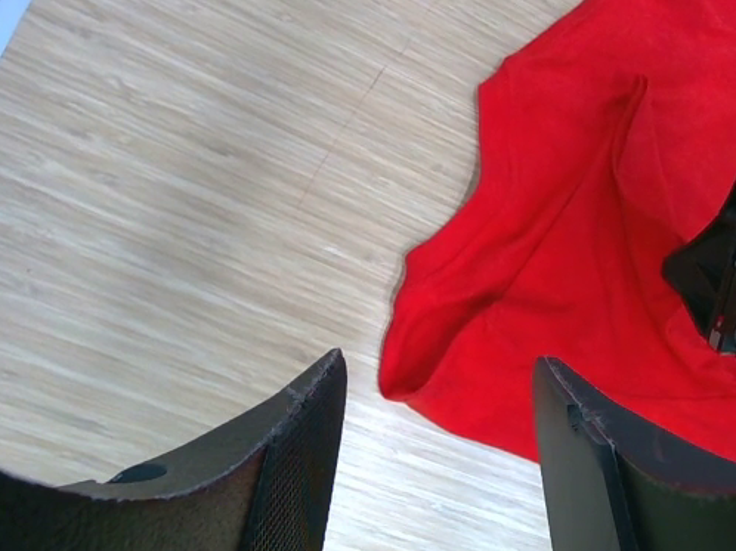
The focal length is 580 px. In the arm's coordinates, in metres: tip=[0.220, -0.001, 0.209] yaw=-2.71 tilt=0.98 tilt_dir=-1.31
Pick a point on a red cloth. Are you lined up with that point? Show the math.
Red cloth: pixel (621, 121)
Going straight down, the gripper lands at: (361, 352)
Offset right in the image: about 0.166 m
Offset up in the image: about 0.152 m
Image right, in the arm's axes = (cos(yaw), sin(yaw)) = (cos(-2.71), sin(-2.71)) = (-0.908, -0.418)
Image up, in the arm's axes = (-sin(yaw), cos(yaw)) = (0.418, -0.908)
Move = offset right * image right + offset up * image up = 0.166 * (-0.908, -0.418) + 0.152 * (0.418, -0.908) = (-0.087, -0.207) m
Target = tip + move = (0.220, -0.001) + (-0.087, -0.207) = (0.133, -0.208) m
Distance to move = sqrt((-0.087)^2 + (-0.207)^2) = 0.225 m
Lined up (within 0.02 m)? 0.225 >= 0.02, so no
